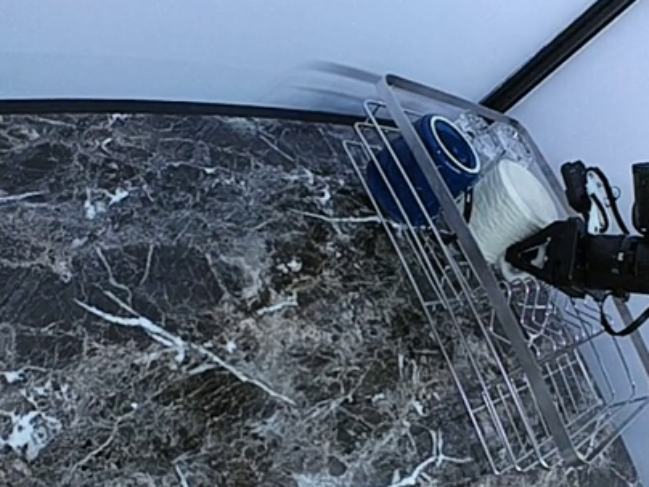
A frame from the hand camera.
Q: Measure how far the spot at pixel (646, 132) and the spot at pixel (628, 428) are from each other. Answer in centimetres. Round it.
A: 45 centimetres.
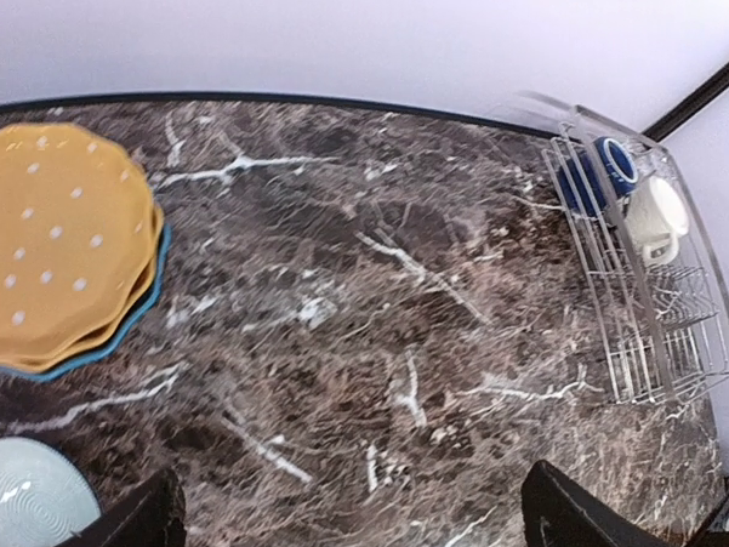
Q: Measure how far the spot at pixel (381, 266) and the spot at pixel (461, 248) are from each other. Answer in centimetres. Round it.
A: 10 centimetres.
